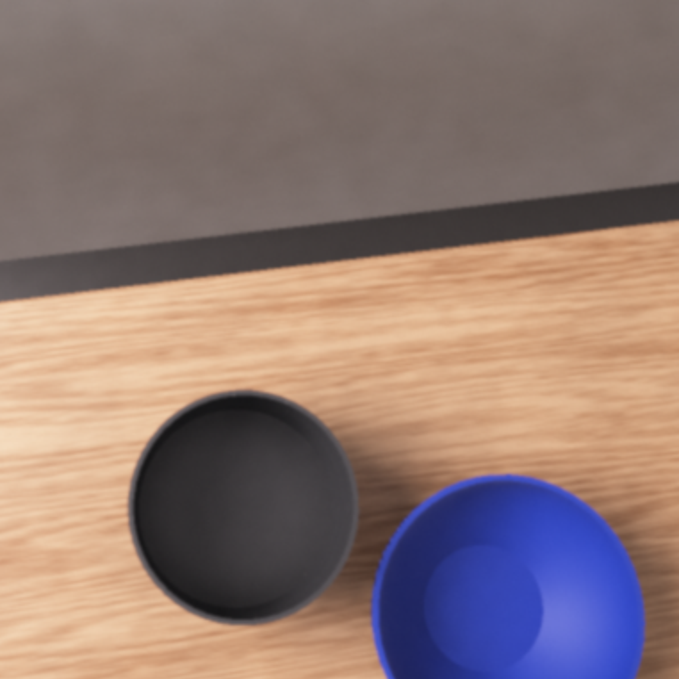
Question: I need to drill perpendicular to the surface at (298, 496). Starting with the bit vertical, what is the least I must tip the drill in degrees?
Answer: 0

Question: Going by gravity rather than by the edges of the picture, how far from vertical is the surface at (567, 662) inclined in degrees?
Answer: 46

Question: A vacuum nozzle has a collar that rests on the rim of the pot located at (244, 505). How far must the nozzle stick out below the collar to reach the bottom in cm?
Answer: 9.3

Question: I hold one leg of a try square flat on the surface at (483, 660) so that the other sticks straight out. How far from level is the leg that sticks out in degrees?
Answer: 90

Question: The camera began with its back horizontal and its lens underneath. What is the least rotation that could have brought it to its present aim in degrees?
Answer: 12

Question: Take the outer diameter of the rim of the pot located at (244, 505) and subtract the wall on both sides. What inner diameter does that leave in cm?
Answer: 13.9

